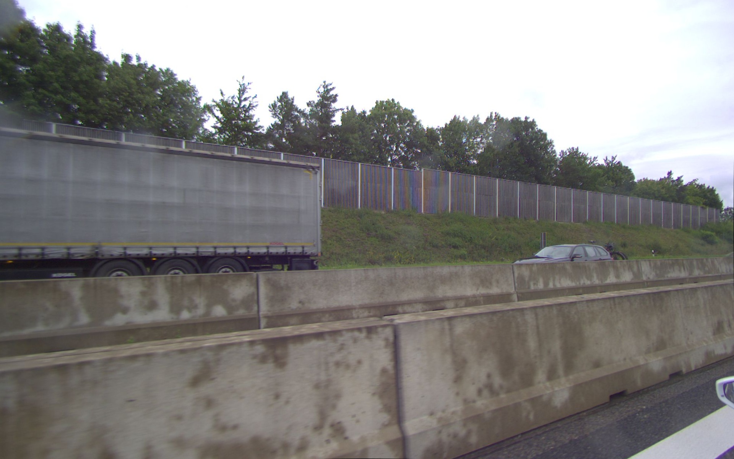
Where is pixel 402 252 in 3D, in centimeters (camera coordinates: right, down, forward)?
(270, 160, 3084)

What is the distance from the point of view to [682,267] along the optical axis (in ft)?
44.8

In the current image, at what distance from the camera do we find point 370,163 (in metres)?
38.7

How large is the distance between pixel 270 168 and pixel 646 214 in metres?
77.5

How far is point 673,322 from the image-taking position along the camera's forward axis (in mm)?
4397

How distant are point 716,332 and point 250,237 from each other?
34.2 ft

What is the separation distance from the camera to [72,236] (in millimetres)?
9191

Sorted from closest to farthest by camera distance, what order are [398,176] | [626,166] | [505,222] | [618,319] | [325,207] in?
[618,319] → [325,207] → [398,176] → [505,222] → [626,166]

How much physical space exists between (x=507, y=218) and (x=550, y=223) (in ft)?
21.9

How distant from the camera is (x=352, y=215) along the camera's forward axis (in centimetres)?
1313

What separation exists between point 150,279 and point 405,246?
27453 mm

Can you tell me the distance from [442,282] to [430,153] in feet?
141

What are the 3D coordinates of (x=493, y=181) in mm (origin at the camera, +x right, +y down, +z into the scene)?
(15757, -6282, 47957)

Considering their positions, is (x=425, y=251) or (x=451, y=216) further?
(x=451, y=216)

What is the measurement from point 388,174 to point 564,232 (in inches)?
1004

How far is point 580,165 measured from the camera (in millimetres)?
60411

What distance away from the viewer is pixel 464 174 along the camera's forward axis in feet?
149

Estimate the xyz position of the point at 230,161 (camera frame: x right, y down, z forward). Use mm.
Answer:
(-4122, -2006, 11139)

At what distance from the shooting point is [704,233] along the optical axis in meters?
68.6

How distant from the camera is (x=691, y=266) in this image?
13979 millimetres

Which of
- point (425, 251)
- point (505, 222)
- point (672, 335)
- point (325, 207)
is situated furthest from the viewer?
point (505, 222)

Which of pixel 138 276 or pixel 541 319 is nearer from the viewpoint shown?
pixel 541 319

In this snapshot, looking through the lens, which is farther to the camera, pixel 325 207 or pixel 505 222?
pixel 505 222
